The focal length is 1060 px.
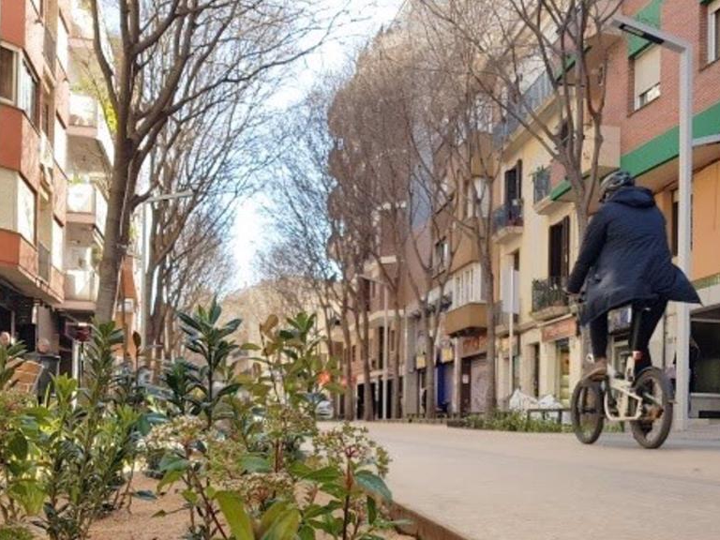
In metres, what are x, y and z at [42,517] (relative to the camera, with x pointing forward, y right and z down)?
(3.72, -1.11, 0.87)

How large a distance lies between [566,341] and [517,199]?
269 inches

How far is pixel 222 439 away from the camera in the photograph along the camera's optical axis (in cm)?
255

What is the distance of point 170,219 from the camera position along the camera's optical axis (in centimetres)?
2474

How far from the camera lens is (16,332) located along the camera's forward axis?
96.1 ft

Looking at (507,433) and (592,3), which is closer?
(507,433)

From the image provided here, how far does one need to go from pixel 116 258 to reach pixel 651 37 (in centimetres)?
875

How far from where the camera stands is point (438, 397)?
51288mm

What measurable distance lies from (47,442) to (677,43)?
1416cm

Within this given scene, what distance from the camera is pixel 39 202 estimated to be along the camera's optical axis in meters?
28.5

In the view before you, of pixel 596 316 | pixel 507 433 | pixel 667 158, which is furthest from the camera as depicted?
pixel 667 158

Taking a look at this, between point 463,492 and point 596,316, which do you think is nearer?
point 463,492

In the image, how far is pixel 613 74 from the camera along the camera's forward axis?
90.6 feet

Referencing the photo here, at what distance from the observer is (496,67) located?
18692 mm

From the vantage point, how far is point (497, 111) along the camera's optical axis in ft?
101

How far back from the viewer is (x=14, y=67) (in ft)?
77.8

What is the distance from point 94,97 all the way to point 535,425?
22.5 m

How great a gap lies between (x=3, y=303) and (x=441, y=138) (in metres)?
12.0

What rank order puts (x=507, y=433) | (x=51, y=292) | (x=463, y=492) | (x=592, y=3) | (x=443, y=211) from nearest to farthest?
(x=463, y=492) < (x=507, y=433) < (x=592, y=3) < (x=51, y=292) < (x=443, y=211)

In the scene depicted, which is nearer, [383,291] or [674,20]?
[674,20]

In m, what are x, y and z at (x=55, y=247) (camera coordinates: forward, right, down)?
(31.36, -8.98, -0.68)

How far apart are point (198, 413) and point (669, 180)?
22706 mm

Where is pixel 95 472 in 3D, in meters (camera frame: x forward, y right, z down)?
(3.74, -0.93, 0.71)
